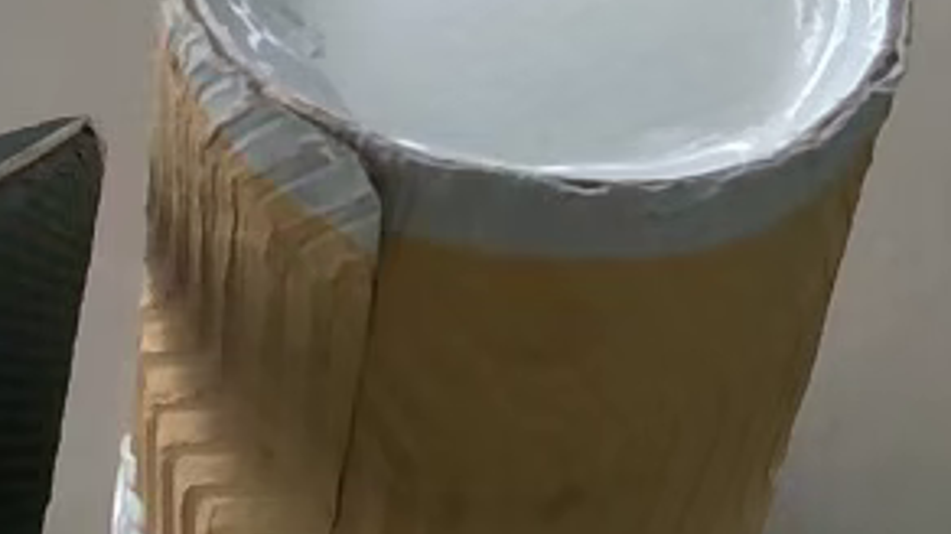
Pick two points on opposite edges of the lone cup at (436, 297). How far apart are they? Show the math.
Physical size ≈ 5.1 cm
Edges: (149, 271), (817, 332)
Size in the image = √((817 − 149)² + (332 − 271)²) = 671 px
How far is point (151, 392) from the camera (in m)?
0.105
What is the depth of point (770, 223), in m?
0.087
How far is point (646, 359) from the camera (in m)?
0.086
